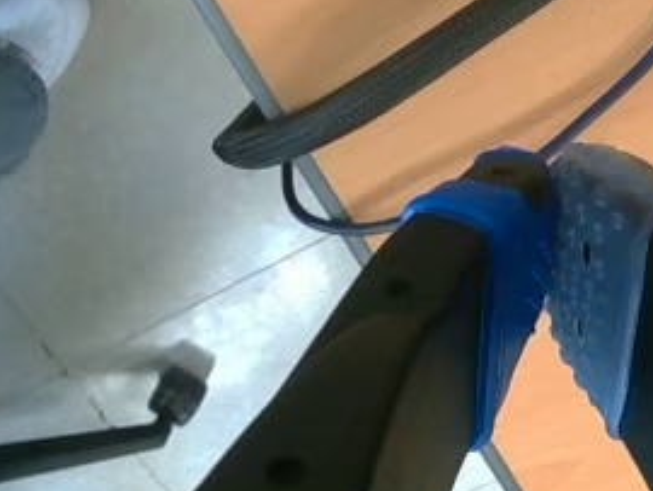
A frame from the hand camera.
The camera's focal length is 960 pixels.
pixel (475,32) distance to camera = 31.4cm.
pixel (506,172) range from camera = 12.2cm.
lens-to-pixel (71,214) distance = 118.8cm.
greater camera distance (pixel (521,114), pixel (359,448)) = Pixel (521,114).
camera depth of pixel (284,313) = 123.4cm.
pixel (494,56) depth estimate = 34.3cm.
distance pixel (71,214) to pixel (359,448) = 115.6cm.
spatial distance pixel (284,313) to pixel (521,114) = 89.8cm.
